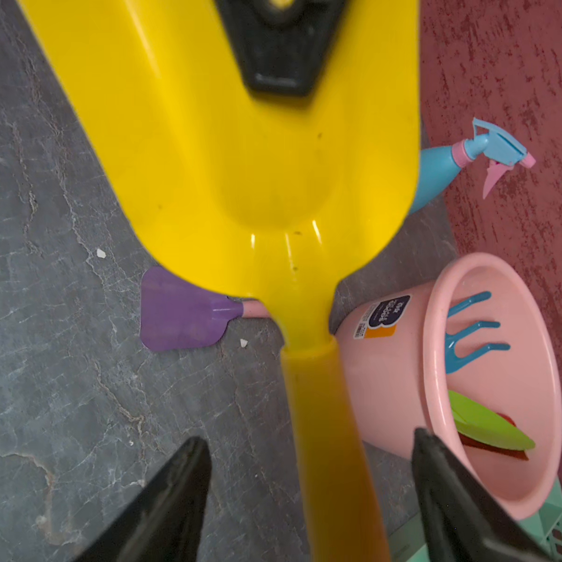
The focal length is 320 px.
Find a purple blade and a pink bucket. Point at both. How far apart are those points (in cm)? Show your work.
Purple blade: pixel (184, 314), depth ~ 30.9 cm
Pink bucket: pixel (393, 348), depth ~ 29.3 cm
Difference in the image plane ~ 20.3 cm
Depth difference = 30.9 - 29.3 = 1.6 cm
Total distance = sqrt(difference in the image plane**2 + depth difference**2) = sqrt(20.3**2 + 1.6**2) = 20.4 cm
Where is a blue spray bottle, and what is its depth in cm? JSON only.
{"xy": [443, 160], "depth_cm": 42.0}
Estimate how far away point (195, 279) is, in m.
0.084
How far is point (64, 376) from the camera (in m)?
0.259
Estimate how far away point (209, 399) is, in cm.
31.6
